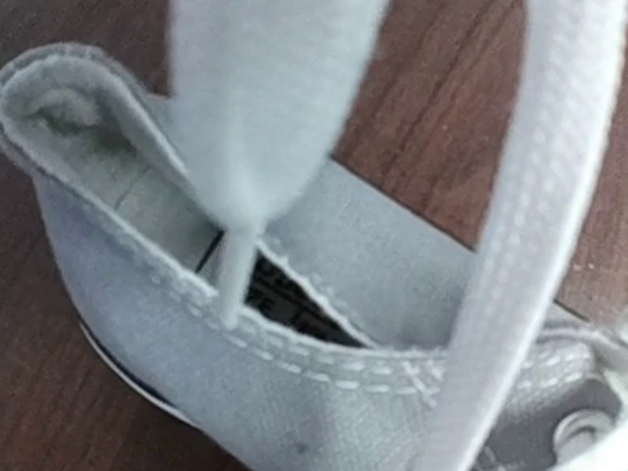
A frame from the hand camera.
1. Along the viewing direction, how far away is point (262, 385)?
Looks like 7.4 centimetres.
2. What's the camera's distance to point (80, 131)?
About 7.2 centimetres from the camera.
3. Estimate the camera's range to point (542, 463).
6.5 centimetres, roughly.
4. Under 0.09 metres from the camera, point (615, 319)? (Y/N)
N
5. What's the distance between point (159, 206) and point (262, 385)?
My estimate is 3.1 centimetres.
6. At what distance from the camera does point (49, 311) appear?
It's 13.1 centimetres away.
